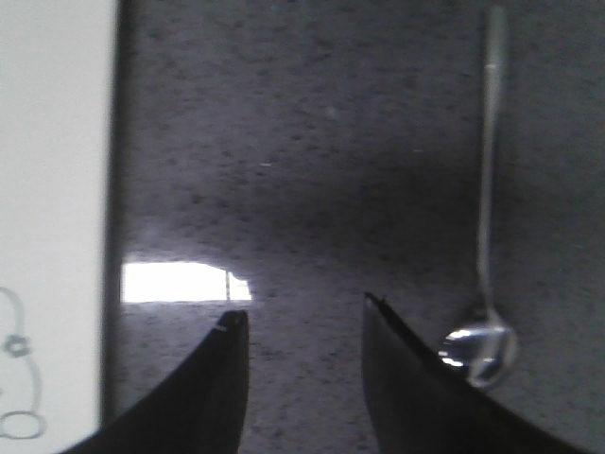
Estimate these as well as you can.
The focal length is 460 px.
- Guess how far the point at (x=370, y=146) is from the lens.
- 21.6 cm
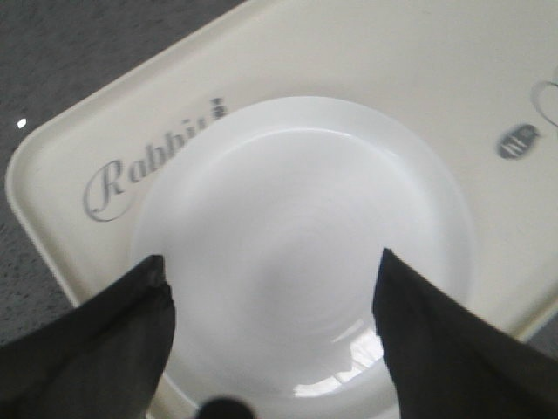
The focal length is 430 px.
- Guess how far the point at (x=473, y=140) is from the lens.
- 27.4 cm
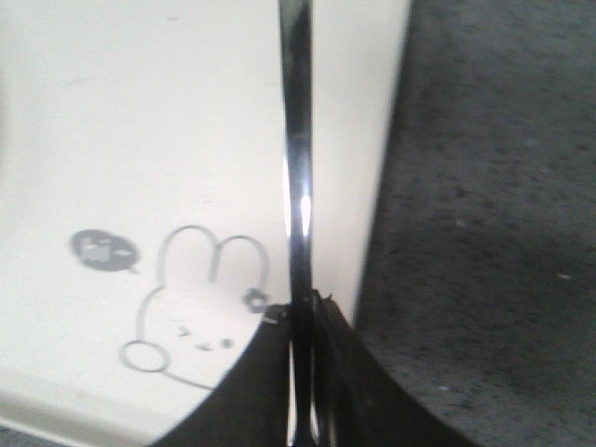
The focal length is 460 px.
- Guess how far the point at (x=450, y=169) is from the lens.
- 19.5 cm
